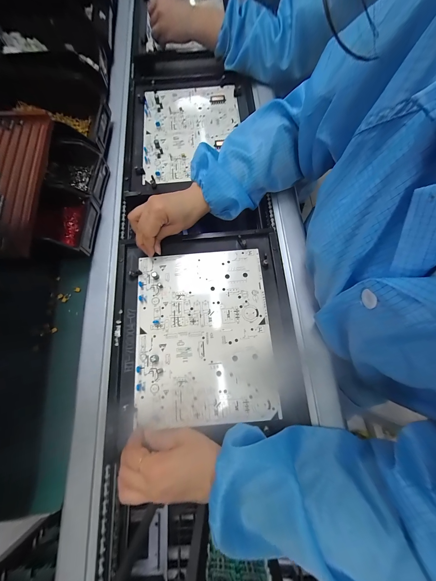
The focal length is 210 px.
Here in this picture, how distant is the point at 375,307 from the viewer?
8.12 inches

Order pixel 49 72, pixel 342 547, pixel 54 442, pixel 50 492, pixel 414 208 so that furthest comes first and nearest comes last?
pixel 49 72 > pixel 54 442 > pixel 50 492 > pixel 342 547 > pixel 414 208

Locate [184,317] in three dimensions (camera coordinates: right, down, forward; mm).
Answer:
(-54, 43, 340)

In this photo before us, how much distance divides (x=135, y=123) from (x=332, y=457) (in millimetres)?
689

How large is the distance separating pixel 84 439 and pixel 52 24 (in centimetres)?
84.2

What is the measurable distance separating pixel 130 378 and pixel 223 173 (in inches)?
12.93

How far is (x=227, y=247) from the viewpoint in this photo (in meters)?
0.374

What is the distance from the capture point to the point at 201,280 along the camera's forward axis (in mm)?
359

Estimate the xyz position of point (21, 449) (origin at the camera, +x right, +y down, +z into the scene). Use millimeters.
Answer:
(-282, 229, 305)

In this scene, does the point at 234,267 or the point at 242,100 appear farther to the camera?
the point at 242,100

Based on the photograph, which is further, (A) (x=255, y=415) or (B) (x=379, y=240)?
(A) (x=255, y=415)

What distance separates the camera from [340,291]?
0.823 feet

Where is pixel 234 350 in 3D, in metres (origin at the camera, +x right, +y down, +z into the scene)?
(0.025, 0.091, 0.324)

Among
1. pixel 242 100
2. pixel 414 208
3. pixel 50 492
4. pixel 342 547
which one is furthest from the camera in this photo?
pixel 242 100

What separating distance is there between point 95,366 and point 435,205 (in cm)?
42.3

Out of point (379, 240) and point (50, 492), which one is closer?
point (379, 240)

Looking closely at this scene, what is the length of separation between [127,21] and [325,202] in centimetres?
69.7

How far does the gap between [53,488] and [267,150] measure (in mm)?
551

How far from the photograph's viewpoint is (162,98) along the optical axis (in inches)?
19.19

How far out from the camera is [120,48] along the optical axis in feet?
1.648

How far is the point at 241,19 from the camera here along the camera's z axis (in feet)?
1.371

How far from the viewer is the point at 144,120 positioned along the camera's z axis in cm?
47.8

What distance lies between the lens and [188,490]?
0.741 feet
